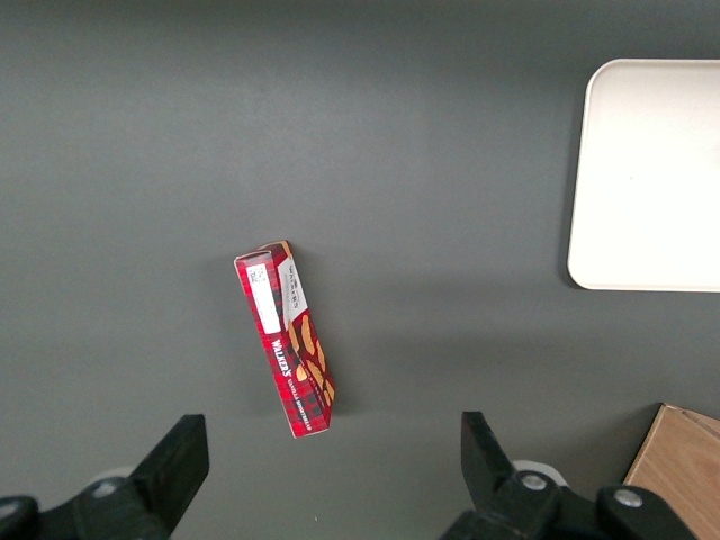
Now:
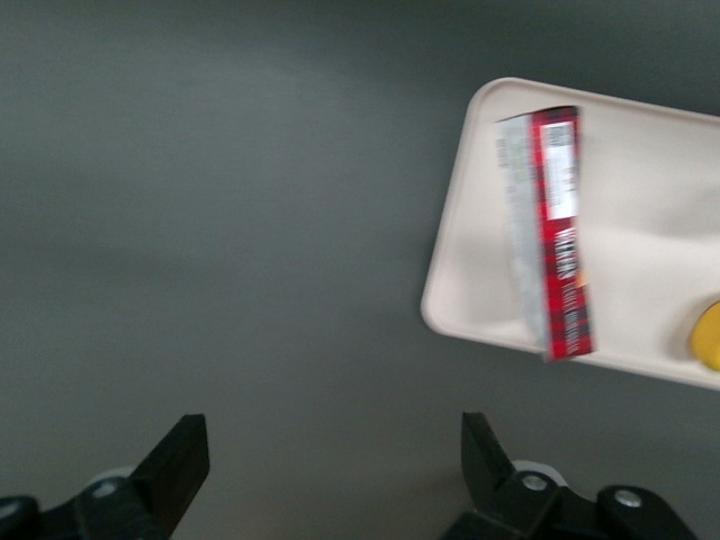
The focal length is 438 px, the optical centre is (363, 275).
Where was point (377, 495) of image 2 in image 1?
[543, 457]
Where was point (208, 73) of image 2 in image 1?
[358, 98]
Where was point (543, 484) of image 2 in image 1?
on the gripper
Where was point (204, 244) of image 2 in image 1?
[364, 247]
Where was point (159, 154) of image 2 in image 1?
[318, 174]
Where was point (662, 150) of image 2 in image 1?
out of view
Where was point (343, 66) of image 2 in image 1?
[473, 73]
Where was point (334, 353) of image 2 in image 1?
[490, 326]
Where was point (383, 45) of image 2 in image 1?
[504, 50]
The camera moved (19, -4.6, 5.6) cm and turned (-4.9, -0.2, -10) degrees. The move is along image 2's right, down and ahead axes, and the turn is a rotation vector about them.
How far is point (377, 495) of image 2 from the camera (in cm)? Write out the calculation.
Same point in image 1: (543, 457)
Lens distortion: small
Corrected for the turn = (543, 457) rotated by (4.9, 0.2, 10) degrees = (509, 442)
Disparity in x = 509 - 377 = 132 px
Pixels from centre = 509 - 363 = 146 px
Depth = (focal length × move right - pixels from centre × move ahead) / disparity = (438 × 19 - 146 × 5.6) / 132 = (8322 - 817.6) / 132 = 7504.4 / 132 = 56.9 cm
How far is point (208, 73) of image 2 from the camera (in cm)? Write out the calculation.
Same point in image 1: (358, 98)
Lens distortion: small
Corrected for the turn = (358, 98) rotated by (4.9, 0.2, 10) degrees = (395, 55)
Disparity in x = 395 - 208 = 187 px
Pixels from centre = 395 - 363 = 32 px
Depth = (focal length × move right - pixels from centre × move ahead) / disparity = (438 × 19 - 32 × 5.6) / 187 = (8322 - 179.2) / 187 = 8142.8 / 187 = 43.5 cm
